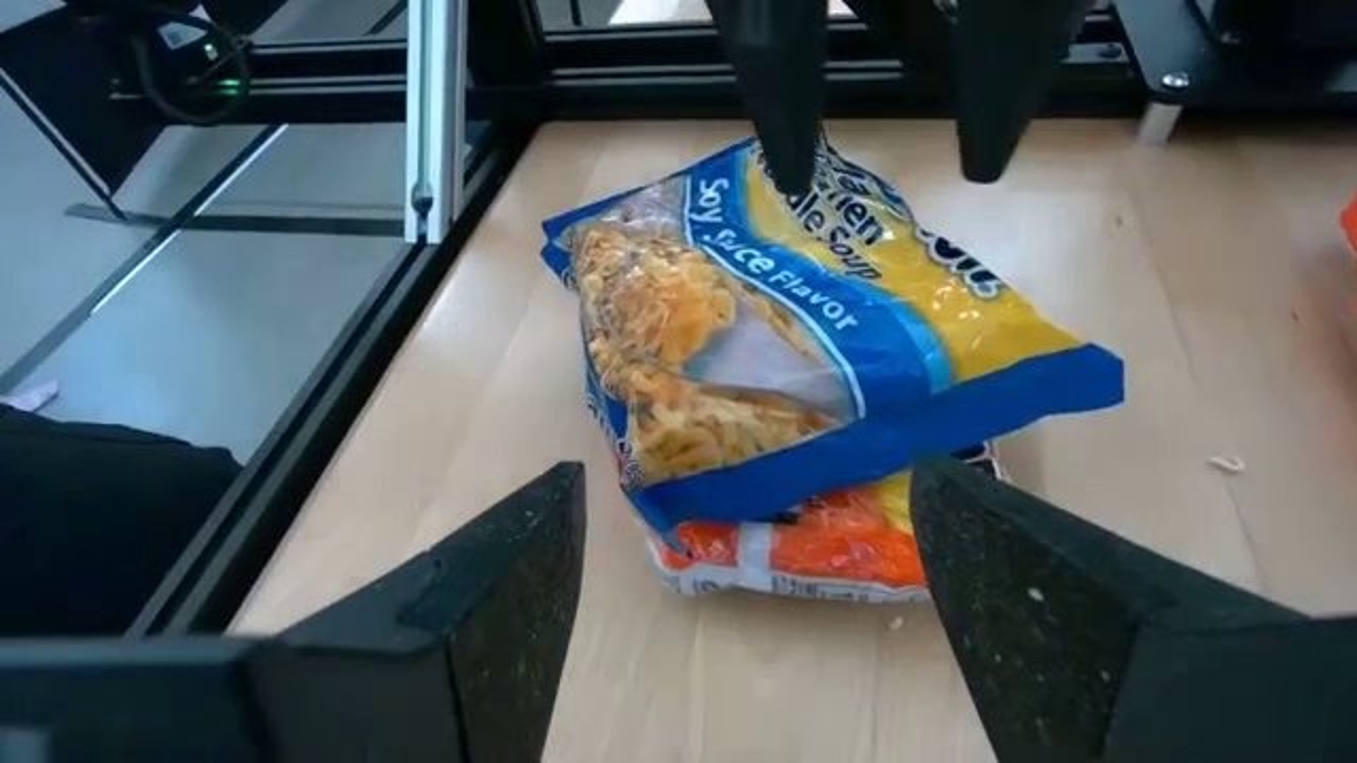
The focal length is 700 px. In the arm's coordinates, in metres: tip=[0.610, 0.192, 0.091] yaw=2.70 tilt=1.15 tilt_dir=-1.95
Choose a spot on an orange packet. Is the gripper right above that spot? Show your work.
Orange packet: pixel (806, 556)
Going straight down, the gripper lands at: (771, 699)
Offset right in the picture: about 0.011 m
Offset up in the picture: about 0.017 m
Picture right, in the arm's axes = (cos(yaw), sin(yaw)) = (cos(2.70), sin(2.70)) = (-0.904, 0.427)
Picture up, in the arm's axes = (-sin(yaw), cos(yaw)) = (-0.427, -0.904)
Move = offset right * picture right + offset up * picture up = 0.011 * (-0.904, 0.427) + 0.017 * (-0.427, -0.904) = (-0.017, -0.011) m
Target = tip + move = (0.610, 0.192) + (-0.017, -0.011) = (0.593, 0.181) m
Length of the move = sqrt((-0.017)^2 + (-0.011)^2) = 0.02025 m
Lined up (within 0.02 m)? 0.02025 >= 0.02, so no
